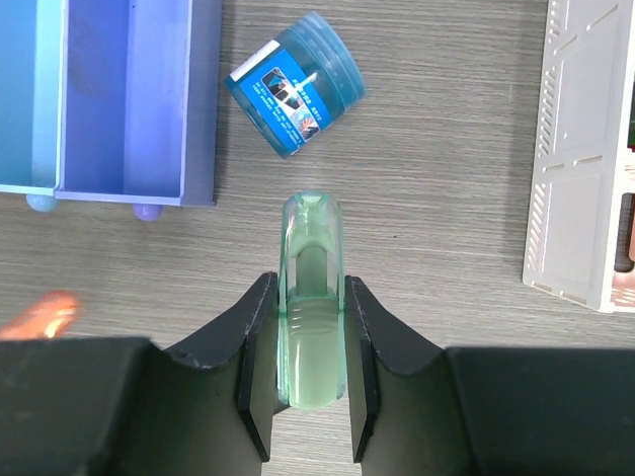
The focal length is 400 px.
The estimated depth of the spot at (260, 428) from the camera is 8.5 cm.
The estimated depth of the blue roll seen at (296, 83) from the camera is 23.3 cm.
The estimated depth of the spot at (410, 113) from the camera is 29.2 cm.
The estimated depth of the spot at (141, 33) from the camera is 29.7 cm.
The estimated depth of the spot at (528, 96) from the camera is 28.7 cm.
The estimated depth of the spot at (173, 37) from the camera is 29.6 cm.
